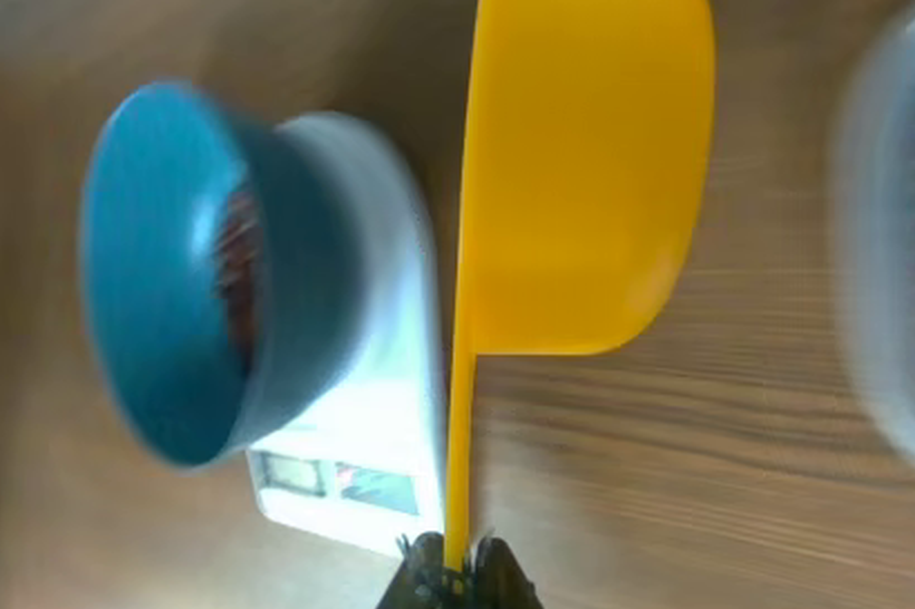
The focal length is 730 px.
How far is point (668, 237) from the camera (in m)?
0.099
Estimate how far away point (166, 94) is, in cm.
30.5
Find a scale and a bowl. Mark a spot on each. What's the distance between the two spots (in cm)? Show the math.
Scale: pixel (347, 467), depth ≈ 37.4 cm
Bowl: pixel (181, 150), depth ≈ 35.6 cm
Offset in the image plane ≈ 17.8 cm
Depth offset = 37.4 − 35.6 = 1.8 cm
Straight-line distance = √(offset in the image plane² + depth offset²) = √(17.8² + 1.8²) = 17.9 cm
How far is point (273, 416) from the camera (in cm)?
29.7
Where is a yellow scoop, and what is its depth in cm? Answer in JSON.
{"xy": [594, 50], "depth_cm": 9.3}
